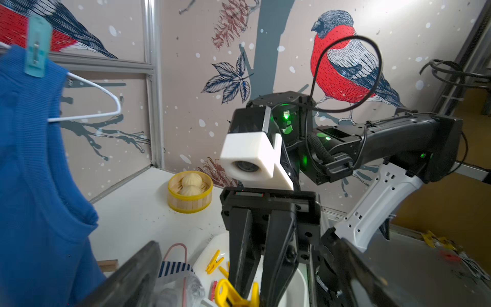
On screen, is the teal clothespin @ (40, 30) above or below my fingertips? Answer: The teal clothespin @ (40, 30) appears above the fingertips in the photo.
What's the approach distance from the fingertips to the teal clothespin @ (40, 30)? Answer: About 14.4 cm, forward only.
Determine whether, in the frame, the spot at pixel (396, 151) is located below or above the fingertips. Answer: The spot at pixel (396, 151) appears above the fingertips in the frame.
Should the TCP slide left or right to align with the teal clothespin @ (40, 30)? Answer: The answer is left.
